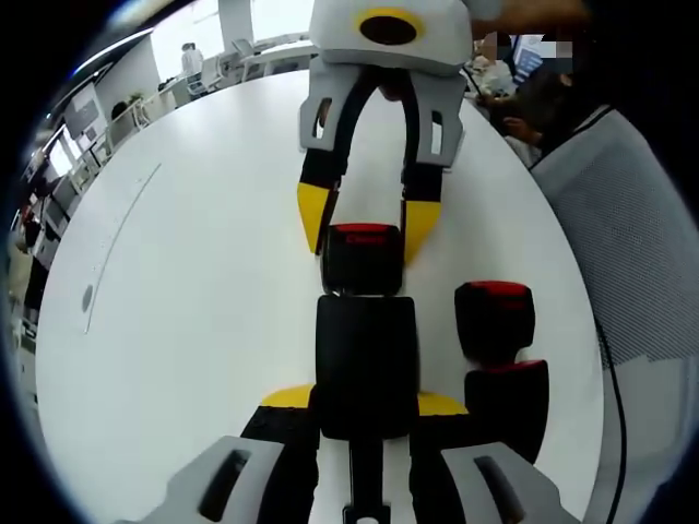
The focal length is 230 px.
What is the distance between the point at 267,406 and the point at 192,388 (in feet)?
0.302

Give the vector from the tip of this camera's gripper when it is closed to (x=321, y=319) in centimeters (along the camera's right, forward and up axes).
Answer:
(-2.3, 0.1, 3.7)

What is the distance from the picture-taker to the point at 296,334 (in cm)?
14.2

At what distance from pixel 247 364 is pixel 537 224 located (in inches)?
11.69

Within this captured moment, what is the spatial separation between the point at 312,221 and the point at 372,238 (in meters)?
0.043

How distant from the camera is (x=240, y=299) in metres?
0.150

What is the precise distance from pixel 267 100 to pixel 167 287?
1.174 feet

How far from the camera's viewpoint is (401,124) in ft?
0.830

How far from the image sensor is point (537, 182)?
0.757ft

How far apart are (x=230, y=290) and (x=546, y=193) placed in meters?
0.377

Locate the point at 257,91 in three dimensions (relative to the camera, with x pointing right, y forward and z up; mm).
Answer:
(-219, 336, 399)

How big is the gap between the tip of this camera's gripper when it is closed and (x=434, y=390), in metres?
0.047

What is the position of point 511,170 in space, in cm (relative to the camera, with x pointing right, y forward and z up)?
(19.6, 22.8, 13.8)

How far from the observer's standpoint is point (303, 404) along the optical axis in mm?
86

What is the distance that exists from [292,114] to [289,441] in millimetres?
368

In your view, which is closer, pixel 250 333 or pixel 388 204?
pixel 250 333

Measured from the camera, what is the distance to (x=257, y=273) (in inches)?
6.24

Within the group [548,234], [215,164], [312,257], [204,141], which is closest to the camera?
[312,257]

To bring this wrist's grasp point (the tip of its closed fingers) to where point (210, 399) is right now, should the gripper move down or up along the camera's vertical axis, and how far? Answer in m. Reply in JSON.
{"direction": "down", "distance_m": 0.025}

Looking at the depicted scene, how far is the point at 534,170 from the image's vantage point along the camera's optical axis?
0.753 ft

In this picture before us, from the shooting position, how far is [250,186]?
19.7 centimetres

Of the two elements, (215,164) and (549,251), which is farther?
(215,164)

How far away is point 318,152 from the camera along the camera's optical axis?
130mm

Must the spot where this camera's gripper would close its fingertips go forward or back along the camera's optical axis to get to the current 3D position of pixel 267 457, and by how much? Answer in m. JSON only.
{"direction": "back", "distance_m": 0.066}

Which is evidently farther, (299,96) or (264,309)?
(299,96)

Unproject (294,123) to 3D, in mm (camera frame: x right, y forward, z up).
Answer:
(-88, 251, 207)

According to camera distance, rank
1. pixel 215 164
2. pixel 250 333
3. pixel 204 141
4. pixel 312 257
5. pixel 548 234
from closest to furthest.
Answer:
1. pixel 250 333
2. pixel 312 257
3. pixel 548 234
4. pixel 215 164
5. pixel 204 141
